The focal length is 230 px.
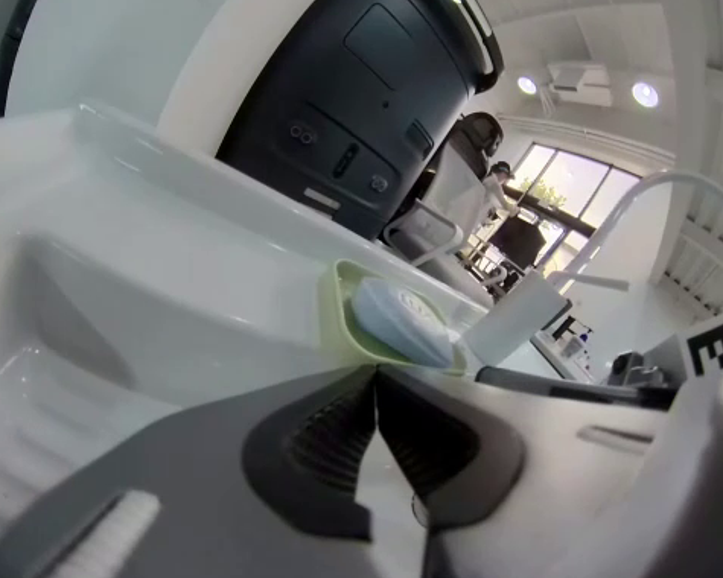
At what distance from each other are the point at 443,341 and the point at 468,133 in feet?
3.669

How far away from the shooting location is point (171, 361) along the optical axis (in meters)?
0.091

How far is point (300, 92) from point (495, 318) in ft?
1.575

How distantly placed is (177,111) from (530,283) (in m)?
0.373

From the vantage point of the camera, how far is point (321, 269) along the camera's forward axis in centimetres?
16.9

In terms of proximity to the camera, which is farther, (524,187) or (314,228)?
(524,187)

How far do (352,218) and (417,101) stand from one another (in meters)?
0.331

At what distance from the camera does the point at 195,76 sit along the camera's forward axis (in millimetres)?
116

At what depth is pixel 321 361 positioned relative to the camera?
128 mm

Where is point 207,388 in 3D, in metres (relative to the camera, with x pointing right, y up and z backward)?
(-0.078, -0.053, -0.104)

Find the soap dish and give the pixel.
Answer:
[347,321]

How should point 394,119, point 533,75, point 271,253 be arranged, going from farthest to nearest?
point 533,75
point 394,119
point 271,253

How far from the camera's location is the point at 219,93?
182 millimetres

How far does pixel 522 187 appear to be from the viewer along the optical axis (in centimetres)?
493.8

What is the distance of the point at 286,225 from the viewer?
0.521 ft

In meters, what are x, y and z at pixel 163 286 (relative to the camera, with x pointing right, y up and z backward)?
(-0.085, -0.002, -0.082)

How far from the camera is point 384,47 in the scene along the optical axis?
0.304 m

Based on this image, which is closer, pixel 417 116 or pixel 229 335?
pixel 229 335
